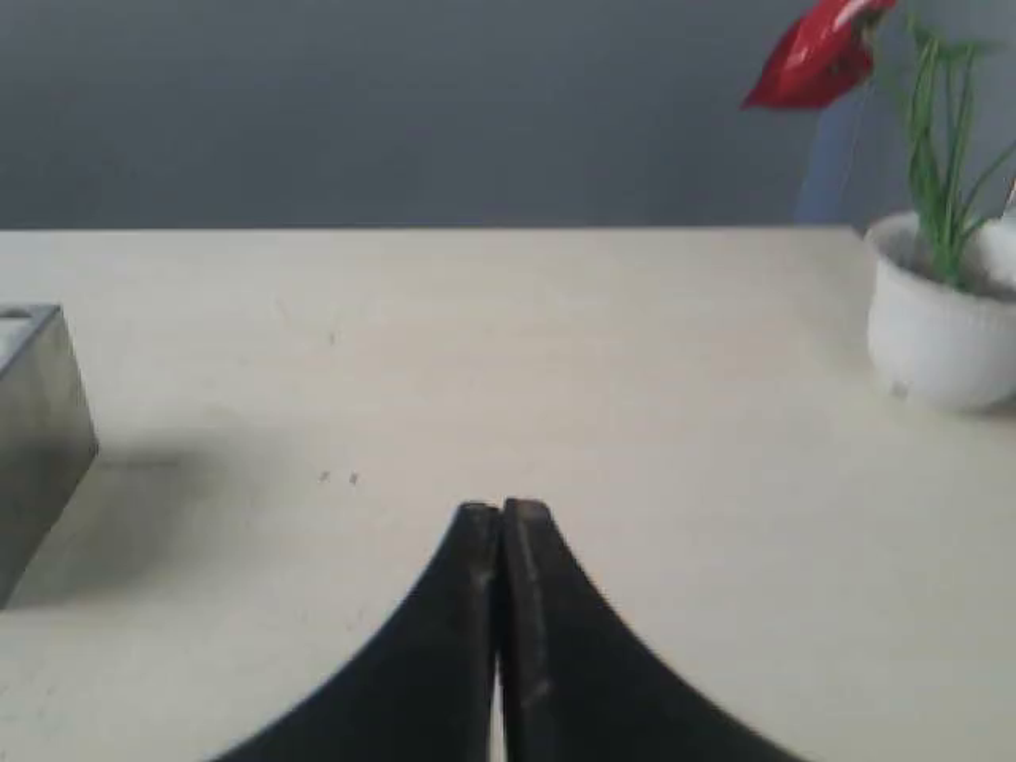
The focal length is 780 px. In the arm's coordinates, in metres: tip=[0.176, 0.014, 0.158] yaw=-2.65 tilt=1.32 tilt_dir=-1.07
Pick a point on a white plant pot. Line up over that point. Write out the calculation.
White plant pot: at (937, 326)
Spot straight below the gripper: below the picture
Offset right in the picture ~ 0.255 m
Offset up in the picture ~ 0.302 m
Picture right, in the arm's axes = (cos(yaw), sin(yaw)) = (cos(-2.65), sin(-2.65)) = (-0.882, -0.472)
Picture up, in the arm's axes = (-sin(yaw), cos(yaw)) = (0.472, -0.882)
Move = offset right * picture right + offset up * picture up = 0.255 * (-0.882, -0.472) + 0.302 * (0.472, -0.882) = (-0.082, -0.387) m
Goal = tip + move = (0.176, 0.014) + (-0.082, -0.387) = (0.094, -0.373) m
Length of the move = sqrt((-0.082)**2 + (-0.387)**2) = 0.396 m
Lined up already (within 0.02 m)? 0.396 >= 0.02, so no
